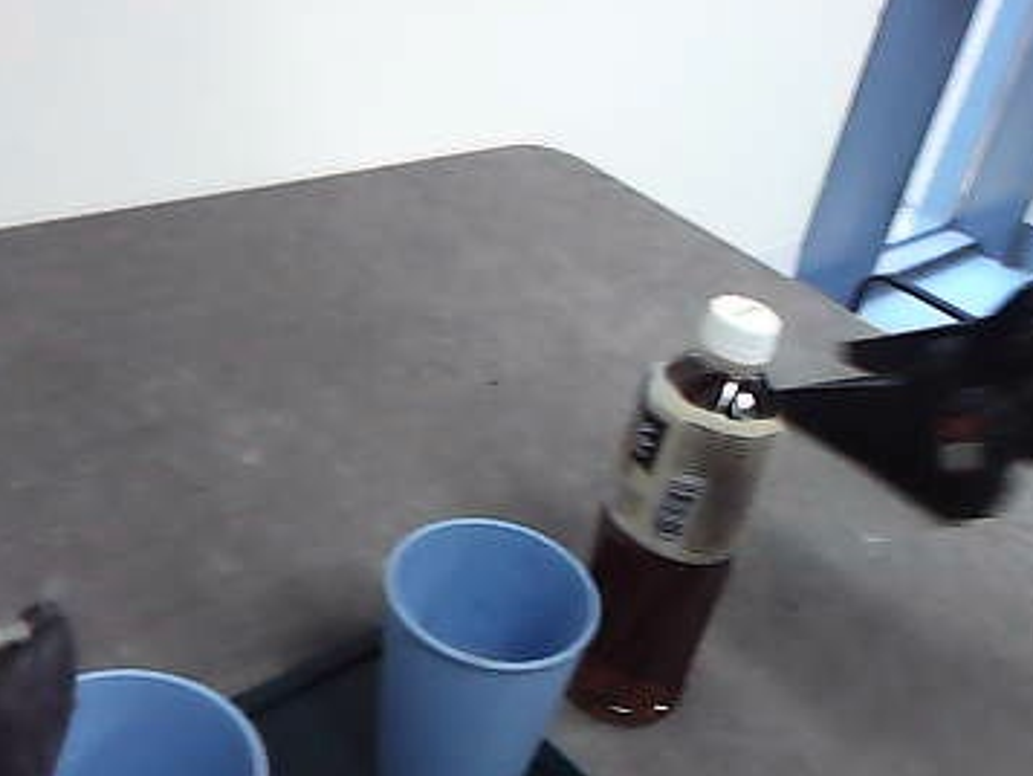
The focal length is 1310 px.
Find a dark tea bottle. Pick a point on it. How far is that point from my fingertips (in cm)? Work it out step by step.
Where the fingertips would meet: pixel (576, 634), depth ≈ 12.3 cm
Dark tea bottle: pixel (672, 545), depth ≈ 58.1 cm
Ahead = object depth − fingertip depth = 58.1 − 12.3 = 45.8 cm
Right of the fingertips ≈ 4.6 cm
Down from the fingertips ≈ 7.1 cm
Total distance = √(ahead² + right² + down²) = √(45.8² + 4.6² + 7.1²) = 46.6 cm
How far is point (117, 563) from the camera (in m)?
0.636
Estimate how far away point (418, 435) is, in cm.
79.5
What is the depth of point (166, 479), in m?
0.699
